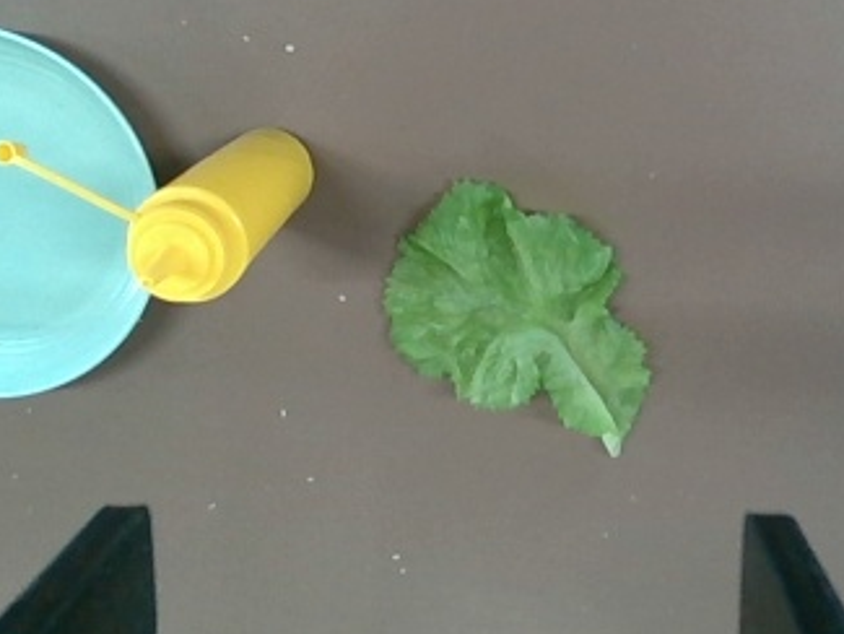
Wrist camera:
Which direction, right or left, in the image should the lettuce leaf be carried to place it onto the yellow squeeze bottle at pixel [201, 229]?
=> left
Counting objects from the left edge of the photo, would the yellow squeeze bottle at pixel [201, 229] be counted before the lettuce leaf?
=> yes
